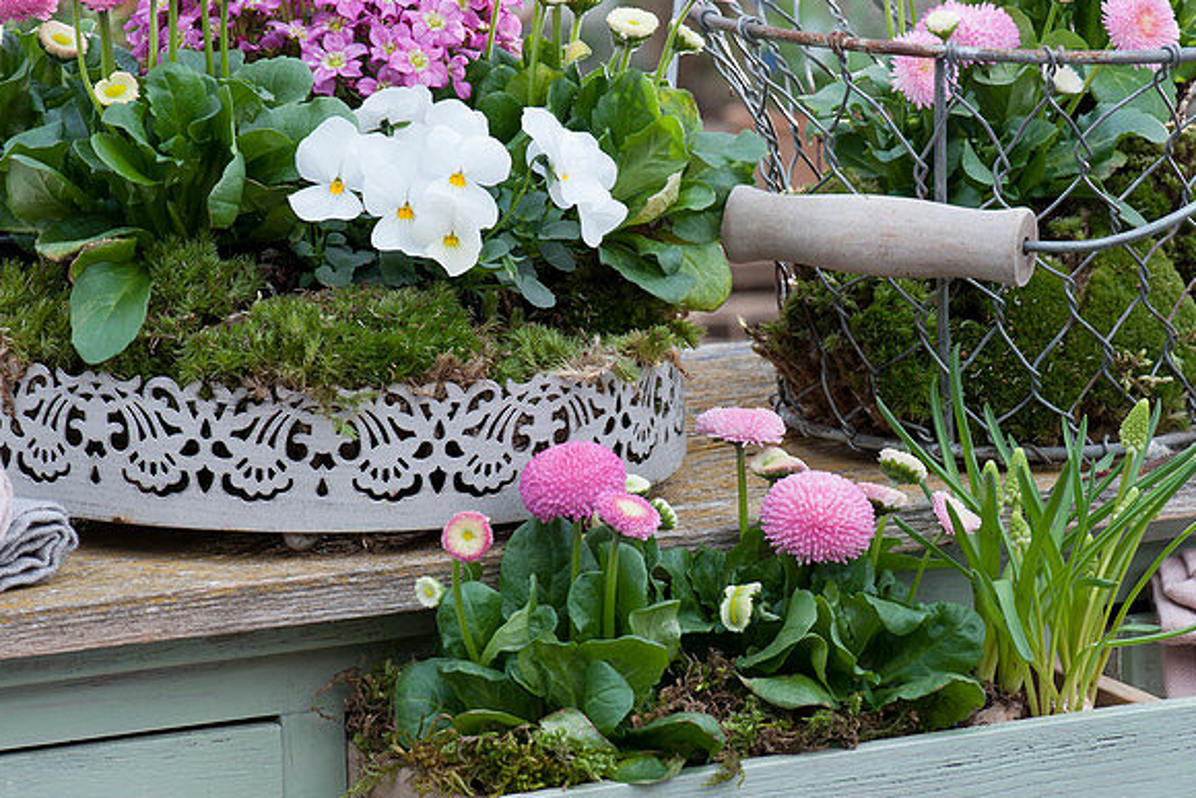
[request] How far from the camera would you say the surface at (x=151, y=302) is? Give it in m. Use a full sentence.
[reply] Looking through the camera, the surface at (x=151, y=302) is about 1.56 m away.
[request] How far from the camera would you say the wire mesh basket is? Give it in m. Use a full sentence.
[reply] Looking through the camera, the wire mesh basket is about 1.70 m away.
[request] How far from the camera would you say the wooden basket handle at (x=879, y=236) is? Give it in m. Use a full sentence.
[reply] Looking through the camera, the wooden basket handle at (x=879, y=236) is about 1.61 m away.
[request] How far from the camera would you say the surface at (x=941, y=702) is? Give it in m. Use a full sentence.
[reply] Looking through the camera, the surface at (x=941, y=702) is about 1.57 m away.
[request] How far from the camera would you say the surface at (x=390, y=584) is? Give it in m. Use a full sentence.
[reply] Looking through the camera, the surface at (x=390, y=584) is about 1.57 m away.
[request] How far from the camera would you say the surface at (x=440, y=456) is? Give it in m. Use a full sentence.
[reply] Looking through the camera, the surface at (x=440, y=456) is about 1.58 m away.
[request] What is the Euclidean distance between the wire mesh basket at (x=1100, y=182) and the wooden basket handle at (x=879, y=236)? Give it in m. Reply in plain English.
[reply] Straight-line distance, the wire mesh basket at (x=1100, y=182) to the wooden basket handle at (x=879, y=236): 0.14 m.
